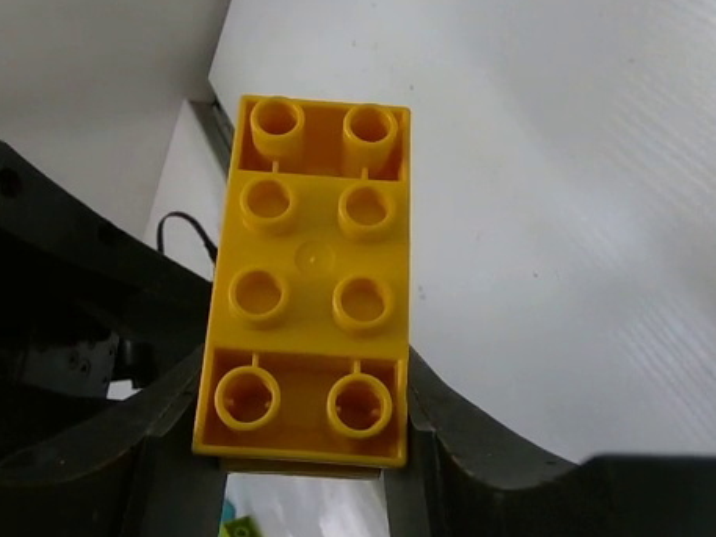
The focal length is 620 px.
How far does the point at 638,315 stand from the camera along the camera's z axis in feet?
0.917

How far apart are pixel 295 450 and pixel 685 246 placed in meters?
0.230

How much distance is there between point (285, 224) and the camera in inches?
3.81

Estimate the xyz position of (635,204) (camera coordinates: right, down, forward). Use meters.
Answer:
(0.123, -0.029, 0.278)

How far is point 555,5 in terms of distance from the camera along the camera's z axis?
307mm

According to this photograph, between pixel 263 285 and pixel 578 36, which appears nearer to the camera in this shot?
pixel 263 285

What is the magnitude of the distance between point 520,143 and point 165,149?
1.694 ft

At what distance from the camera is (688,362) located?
262 mm

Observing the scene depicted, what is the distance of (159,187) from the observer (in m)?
0.764

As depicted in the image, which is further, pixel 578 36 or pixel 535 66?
pixel 535 66

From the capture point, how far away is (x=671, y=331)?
0.268 metres

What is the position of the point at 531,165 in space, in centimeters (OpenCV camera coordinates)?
(9.0, -5.4, 32.3)

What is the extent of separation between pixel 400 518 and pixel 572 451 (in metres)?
0.243

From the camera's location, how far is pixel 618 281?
0.287 metres

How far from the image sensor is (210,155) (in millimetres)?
637

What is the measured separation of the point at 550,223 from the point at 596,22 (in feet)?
0.317

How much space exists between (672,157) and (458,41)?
14.9cm

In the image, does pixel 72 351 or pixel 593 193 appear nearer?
pixel 72 351

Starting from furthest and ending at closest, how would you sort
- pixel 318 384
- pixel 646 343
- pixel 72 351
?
1. pixel 646 343
2. pixel 72 351
3. pixel 318 384

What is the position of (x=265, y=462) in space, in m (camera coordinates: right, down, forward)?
(-0.014, 0.030, 0.095)

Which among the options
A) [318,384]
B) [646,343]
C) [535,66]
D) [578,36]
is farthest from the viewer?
[535,66]

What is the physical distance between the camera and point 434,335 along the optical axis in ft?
1.266
